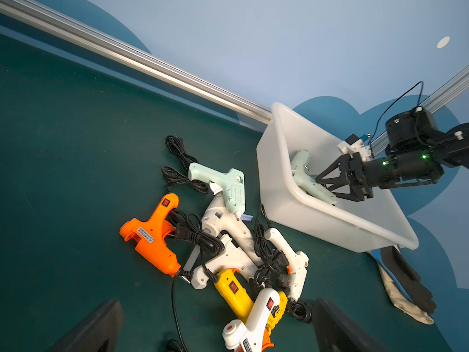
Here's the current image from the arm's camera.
Query: With x increasing toward the image's left edge, which of the orange gun located at <150, 232> or the small mint gun located at <230, 181> has the larger x?
Result: the orange gun
Query: Which word wrongly describes where the small mint gun located at <230, 181> is relative to the orange gun located at <150, 232>, left or right?
Result: left
